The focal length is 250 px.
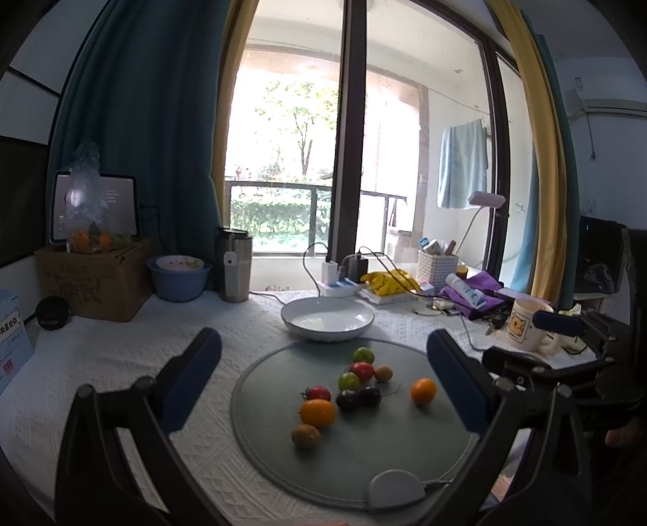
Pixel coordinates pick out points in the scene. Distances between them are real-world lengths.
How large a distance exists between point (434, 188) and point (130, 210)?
2.412m

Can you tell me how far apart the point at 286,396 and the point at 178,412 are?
0.234 m

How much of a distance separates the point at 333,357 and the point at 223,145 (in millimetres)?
502

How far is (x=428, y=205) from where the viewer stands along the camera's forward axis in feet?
7.454

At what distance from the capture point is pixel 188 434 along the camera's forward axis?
0.183 metres

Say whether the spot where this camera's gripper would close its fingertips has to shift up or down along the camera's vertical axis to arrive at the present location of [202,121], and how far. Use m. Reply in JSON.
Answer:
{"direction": "up", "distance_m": 0.333}

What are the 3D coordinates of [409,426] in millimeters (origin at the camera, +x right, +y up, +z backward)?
(99, -185, -220)

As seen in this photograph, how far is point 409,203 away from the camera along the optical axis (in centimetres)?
235.6

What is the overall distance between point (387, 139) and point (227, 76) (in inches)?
81.50

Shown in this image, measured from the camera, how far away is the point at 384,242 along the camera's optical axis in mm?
2464

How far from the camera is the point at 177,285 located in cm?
46.3

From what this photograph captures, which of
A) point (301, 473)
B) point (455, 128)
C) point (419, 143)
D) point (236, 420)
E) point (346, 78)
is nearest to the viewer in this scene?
point (301, 473)

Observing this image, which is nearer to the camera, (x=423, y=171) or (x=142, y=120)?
(x=142, y=120)

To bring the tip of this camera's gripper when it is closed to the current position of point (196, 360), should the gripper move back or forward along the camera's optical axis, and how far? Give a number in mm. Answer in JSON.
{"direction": "back", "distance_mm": 45}

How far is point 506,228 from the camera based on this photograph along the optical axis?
0.981 metres

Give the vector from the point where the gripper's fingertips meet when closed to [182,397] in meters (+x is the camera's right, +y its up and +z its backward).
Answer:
(-0.051, -0.016, 0.059)

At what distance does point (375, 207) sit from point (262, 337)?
2176 mm

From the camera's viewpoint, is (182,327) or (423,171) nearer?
(182,327)

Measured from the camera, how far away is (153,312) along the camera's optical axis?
0.421 m

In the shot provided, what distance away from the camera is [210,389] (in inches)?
10.29

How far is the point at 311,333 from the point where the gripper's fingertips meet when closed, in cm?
26.8

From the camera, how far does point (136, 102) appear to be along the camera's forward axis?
38.8 centimetres

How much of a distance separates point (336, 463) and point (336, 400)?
0.083 meters

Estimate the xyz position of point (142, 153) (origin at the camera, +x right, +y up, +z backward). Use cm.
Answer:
(-45.8, 27.7, -46.8)

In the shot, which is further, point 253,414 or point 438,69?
point 438,69

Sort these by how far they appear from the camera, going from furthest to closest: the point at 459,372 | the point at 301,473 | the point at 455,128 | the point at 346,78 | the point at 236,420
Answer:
the point at 455,128 → the point at 346,78 → the point at 236,420 → the point at 301,473 → the point at 459,372

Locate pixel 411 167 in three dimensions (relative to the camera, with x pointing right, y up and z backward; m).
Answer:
(0.883, 0.920, -2.206)
